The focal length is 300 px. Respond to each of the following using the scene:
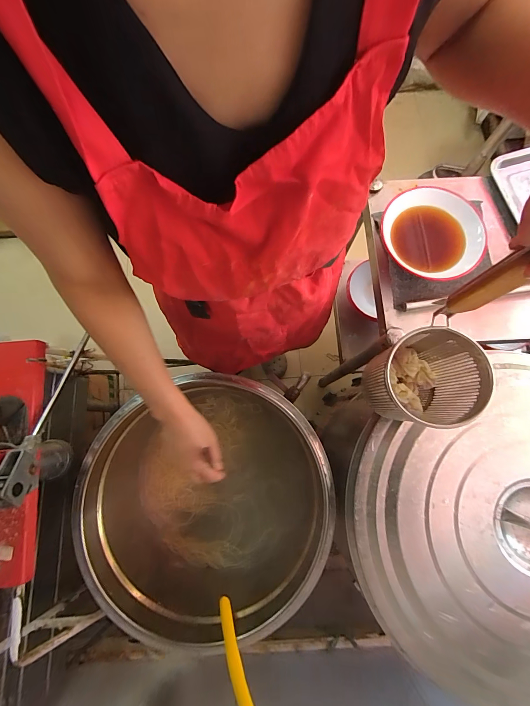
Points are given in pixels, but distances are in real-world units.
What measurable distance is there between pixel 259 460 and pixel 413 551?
1.233 ft

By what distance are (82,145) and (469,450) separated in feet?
1.894

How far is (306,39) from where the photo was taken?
170mm

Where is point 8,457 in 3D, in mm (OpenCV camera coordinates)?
(-317, 129, 371)

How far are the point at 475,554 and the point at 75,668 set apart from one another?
983 millimetres

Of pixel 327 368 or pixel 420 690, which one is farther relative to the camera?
pixel 327 368

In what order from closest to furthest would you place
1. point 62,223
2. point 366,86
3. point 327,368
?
point 366,86 < point 62,223 < point 327,368

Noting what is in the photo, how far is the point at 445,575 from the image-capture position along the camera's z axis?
16.86 inches

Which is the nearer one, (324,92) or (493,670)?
(324,92)

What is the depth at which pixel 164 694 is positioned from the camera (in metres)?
0.658

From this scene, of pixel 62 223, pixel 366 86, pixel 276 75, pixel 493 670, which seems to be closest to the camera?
pixel 276 75

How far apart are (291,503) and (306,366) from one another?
2.467ft

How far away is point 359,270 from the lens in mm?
901

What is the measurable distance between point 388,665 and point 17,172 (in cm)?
108.6

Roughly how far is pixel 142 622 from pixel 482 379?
23.98 inches

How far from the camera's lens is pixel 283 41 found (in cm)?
17.0

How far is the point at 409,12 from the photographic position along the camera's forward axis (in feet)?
0.556

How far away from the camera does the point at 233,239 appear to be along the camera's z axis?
0.876ft

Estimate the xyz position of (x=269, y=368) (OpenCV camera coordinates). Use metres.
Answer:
(0.019, 0.069, 1.310)

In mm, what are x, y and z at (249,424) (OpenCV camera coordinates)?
(-40, 181, 764)

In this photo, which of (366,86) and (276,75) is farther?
(366,86)

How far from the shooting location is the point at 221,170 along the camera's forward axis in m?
0.225

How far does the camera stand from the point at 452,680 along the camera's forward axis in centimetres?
41.4
